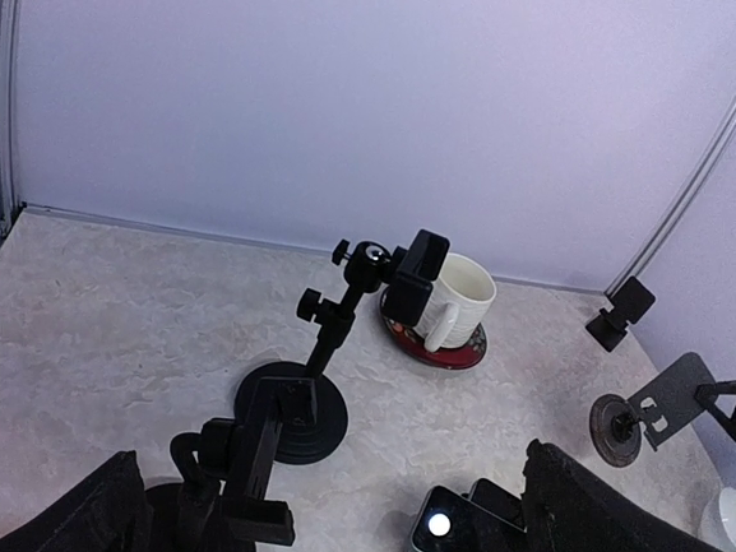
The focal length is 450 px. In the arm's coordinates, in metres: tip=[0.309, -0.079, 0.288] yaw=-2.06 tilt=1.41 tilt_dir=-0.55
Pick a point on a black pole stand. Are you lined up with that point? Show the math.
Black pole stand: pixel (239, 483)
Spot straight below the gripper: below the image
Gap right in the image ~ -0.014 m
Gap up in the image ~ 0.023 m
Image right, in the arm's axes = (cos(yaw), sin(yaw)) = (cos(-2.06), sin(-2.06)) = (-0.470, -0.883)
Image up, in the arm's axes = (-sin(yaw), cos(yaw)) = (0.883, -0.470)
Move = gap right * image right + gap up * image up = -0.014 * (-0.470, -0.883) + 0.023 * (0.883, -0.470) = (0.027, 0.002) m
Goal = tip + move = (0.309, -0.079) + (0.027, 0.002) = (0.336, -0.077) m
Distance to move = sqrt(0.027**2 + 0.002**2) = 0.027 m
Lined up (within 0.02 m)? 0.027 >= 0.02, so no
